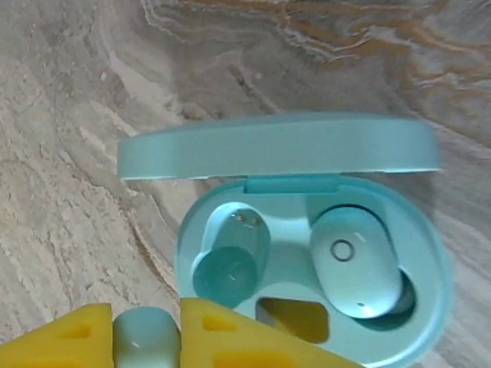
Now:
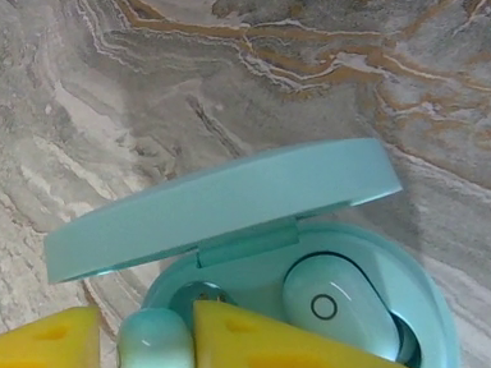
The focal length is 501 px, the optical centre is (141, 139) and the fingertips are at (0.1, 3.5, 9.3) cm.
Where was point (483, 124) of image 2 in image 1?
out of view
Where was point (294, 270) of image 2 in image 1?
[323, 216]
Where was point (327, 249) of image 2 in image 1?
[351, 204]
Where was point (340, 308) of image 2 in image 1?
[356, 254]
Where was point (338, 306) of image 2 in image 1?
[355, 251]
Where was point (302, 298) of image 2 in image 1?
[325, 240]
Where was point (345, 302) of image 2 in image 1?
[362, 249]
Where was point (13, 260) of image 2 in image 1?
[73, 209]
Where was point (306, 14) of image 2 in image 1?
out of view
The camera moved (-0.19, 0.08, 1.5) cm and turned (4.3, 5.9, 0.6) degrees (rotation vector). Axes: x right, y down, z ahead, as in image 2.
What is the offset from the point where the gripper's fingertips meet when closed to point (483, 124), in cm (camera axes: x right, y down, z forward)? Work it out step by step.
Match in image 1: out of view, so can't triangulate
Estimated depth ≈ 9.6 cm
Right of the camera = (x - centre x) · depth / focal length = (483 - 141) · 9.6 / 501 = 6.6 cm
Down from the camera = (y - centre y) · depth / focal length = (124 - 139) · 9.6 / 501 = -0.3 cm
Offset = (right, down, depth) - fingertips = (6.6, -0.3, 9.6) - (0.1, 3.5, 9.3) = (6.5, -3.8, 0.3) cm
Between the fingers? no
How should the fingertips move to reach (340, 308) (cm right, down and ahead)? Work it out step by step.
Match in image 1: (356, 254)
Lens distortion: small
With the camera's turn undone = (356, 254) rotated by (-4.3, -5.9, -0.6) degrees = (302, 287)
Parallax in x = 302 - 340 = -38 px
Pixels from centre = 302 - 141 = 161 px
Depth = (focal length · move right - pixels from centre · move ahead) / parallax = (501 · (-0.19) - 161 · 1.5) / (-38) = (-95.19 - 241.5) / (-38) = -336.69 / (-38) = 8.9 cm
Right of the camera = (x - centre x) · depth / focal length = (340 - 141) · 8.9 / 501 = 3.5 cm
Down from the camera = (y - centre y) · depth / focal length = (308 - 139) · 8.9 / 501 = 3.0 cm
Offset = (right, down, depth) - fingertips = (3.5, 3.0, 8.9) - (0.1, 3.5, 9.3) = (3.4, -0.5, -0.4) cm
Between the fingers? maybe
